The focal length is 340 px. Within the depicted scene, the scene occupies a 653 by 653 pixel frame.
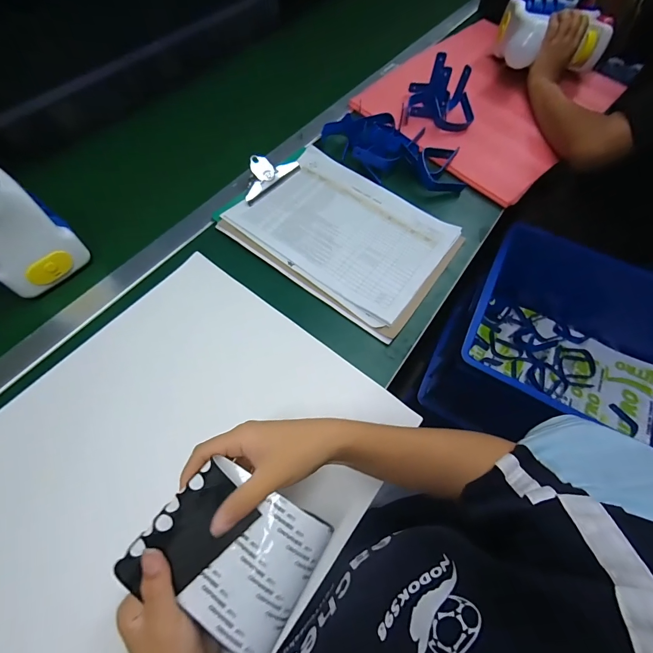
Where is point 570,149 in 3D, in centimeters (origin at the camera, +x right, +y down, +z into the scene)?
(41.8, -30.3, 58.8)

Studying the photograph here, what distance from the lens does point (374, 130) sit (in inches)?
22.92

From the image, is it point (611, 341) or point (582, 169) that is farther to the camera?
point (611, 341)

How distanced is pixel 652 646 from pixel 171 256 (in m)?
0.548

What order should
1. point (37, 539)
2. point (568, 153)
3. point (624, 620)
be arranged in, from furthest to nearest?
point (568, 153)
point (37, 539)
point (624, 620)

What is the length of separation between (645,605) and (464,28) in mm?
1093

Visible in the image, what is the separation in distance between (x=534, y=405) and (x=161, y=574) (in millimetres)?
615

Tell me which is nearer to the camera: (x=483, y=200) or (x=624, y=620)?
(x=624, y=620)

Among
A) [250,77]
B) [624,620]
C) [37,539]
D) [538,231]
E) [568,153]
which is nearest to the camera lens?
[624,620]

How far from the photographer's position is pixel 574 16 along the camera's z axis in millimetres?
645

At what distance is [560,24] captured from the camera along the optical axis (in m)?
0.649

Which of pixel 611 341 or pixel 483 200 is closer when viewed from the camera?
pixel 483 200

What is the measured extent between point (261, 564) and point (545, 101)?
2.722 ft

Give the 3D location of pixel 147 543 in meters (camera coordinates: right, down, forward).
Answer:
(-0.131, 0.159, 0.251)

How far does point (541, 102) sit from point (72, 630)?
1.033m

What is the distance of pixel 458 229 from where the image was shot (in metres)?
0.524

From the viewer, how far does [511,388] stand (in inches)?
24.37

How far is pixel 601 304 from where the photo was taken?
90.1 cm

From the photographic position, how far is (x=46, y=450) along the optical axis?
0.391 metres

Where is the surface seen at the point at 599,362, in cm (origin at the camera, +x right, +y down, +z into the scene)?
(71.4, 9.5, 89.6)

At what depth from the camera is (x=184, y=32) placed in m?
0.910

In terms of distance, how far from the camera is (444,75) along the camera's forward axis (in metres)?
0.624

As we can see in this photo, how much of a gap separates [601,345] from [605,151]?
1.939 ft
